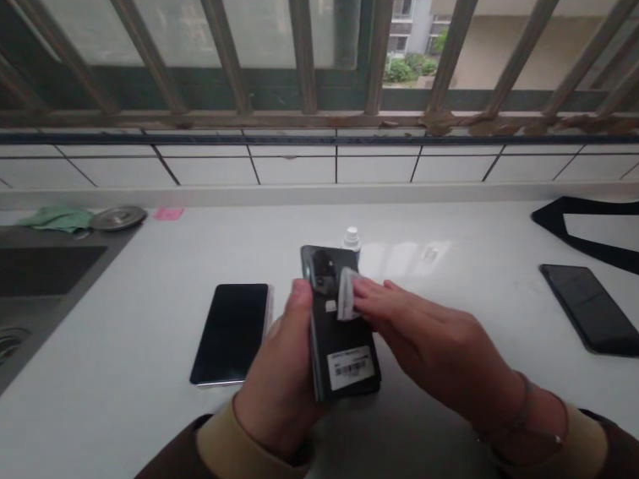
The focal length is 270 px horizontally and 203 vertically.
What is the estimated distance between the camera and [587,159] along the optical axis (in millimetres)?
491

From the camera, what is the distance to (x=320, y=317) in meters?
0.24

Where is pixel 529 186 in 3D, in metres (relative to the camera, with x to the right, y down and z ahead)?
(0.434, -0.144, 0.507)

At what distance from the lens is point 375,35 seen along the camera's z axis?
31.4cm

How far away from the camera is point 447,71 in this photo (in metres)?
0.34

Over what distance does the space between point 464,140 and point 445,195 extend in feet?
0.46

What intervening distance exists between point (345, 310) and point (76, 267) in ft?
1.47

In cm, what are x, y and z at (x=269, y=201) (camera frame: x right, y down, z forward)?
(-9.8, -10.3, 54.5)

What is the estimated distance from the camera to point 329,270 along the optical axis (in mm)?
265

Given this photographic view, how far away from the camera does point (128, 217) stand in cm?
54.3

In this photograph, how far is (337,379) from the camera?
0.22 m

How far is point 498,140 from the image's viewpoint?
42.4cm

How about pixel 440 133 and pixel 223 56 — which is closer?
pixel 223 56

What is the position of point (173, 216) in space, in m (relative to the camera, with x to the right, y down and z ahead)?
(-0.278, -0.062, 0.548)

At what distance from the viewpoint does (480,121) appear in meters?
0.40

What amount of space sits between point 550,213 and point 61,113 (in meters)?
0.87

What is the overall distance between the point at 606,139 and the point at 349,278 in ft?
1.88

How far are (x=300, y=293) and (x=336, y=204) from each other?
337 mm

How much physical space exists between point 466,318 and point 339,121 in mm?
394
